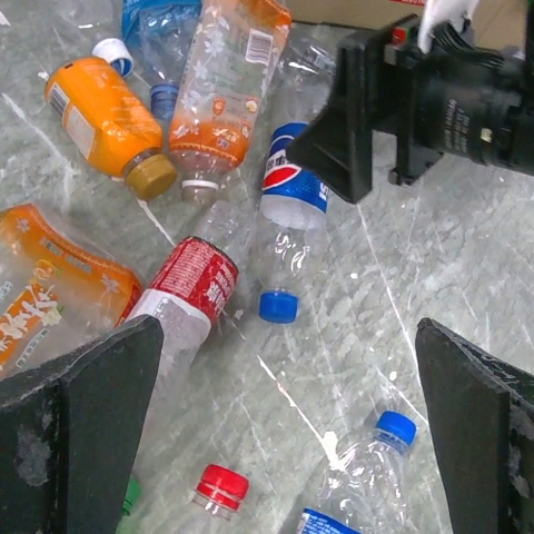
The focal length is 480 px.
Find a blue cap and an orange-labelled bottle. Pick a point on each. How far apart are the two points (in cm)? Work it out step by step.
Blue cap: pixel (277, 303), depth ≈ 37.4 cm
Orange-labelled bottle: pixel (109, 125), depth ≈ 37.5 cm
Offset in the image plane ≈ 19.2 cm
Depth offset = 37.5 − 37.4 = 0.1 cm
Straight-line distance = √(offset in the image plane² + depth offset²) = √(19.2² + 0.1²) = 19.2 cm
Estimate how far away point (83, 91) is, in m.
0.373
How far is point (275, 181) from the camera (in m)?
0.400
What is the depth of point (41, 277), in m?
0.322
